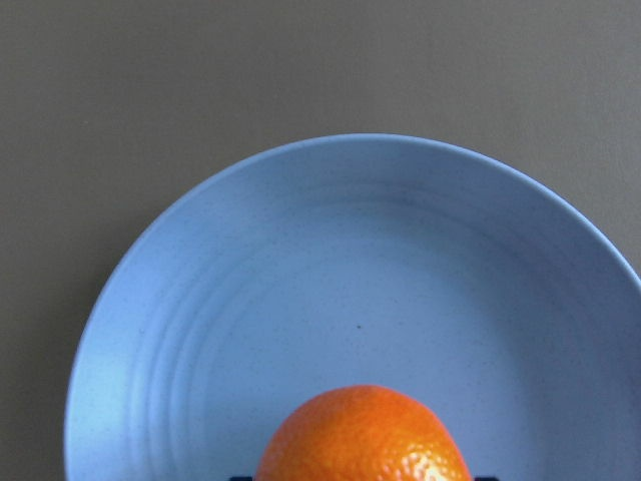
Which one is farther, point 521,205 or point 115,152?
point 115,152

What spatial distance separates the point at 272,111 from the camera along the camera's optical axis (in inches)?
8.24

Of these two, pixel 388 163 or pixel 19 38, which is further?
pixel 19 38

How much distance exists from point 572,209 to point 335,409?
111 mm

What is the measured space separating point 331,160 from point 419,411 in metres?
0.095

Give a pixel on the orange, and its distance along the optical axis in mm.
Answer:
(363, 436), 133 mm

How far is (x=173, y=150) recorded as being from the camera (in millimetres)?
213

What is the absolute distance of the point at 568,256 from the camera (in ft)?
0.576

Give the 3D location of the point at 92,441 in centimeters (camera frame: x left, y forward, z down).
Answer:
(9.1, 18.4, 8.1)

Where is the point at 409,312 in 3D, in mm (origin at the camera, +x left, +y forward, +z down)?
(-37, 195, 31)

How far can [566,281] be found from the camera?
0.587ft

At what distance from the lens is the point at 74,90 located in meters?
0.221

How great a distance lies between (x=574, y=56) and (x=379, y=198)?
105 millimetres

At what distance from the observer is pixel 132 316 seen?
0.190 m

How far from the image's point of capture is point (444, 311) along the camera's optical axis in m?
0.193

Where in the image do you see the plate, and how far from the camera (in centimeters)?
(331, 272), 19.9 centimeters

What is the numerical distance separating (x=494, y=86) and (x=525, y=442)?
0.487ft

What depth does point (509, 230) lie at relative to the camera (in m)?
0.183
